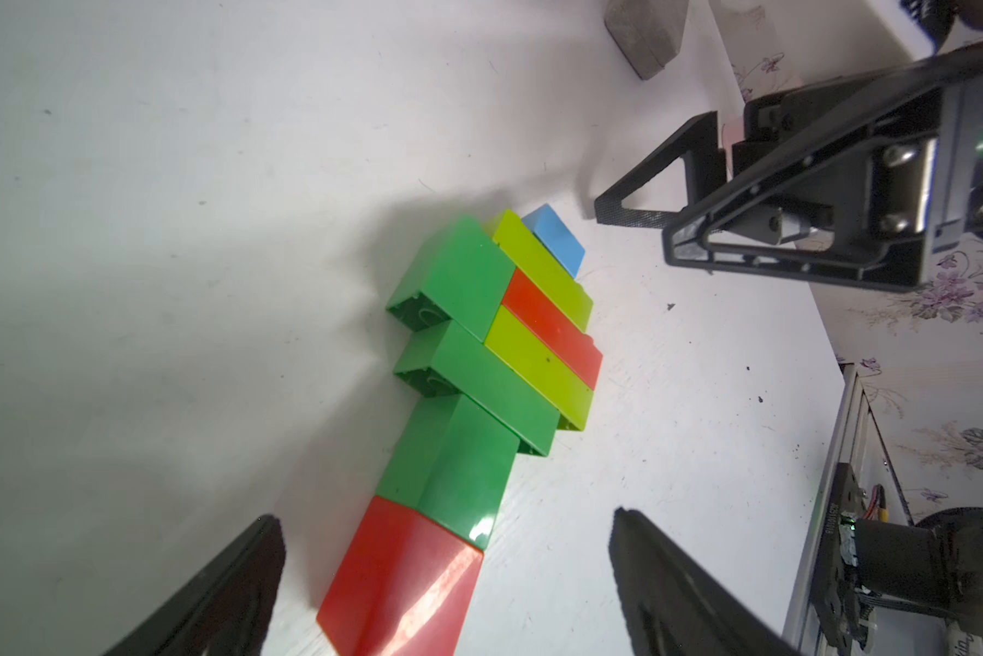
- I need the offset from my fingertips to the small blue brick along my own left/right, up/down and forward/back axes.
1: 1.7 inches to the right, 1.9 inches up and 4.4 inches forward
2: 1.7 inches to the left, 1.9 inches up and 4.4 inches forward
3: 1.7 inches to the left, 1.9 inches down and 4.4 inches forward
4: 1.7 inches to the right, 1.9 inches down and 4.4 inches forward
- 1
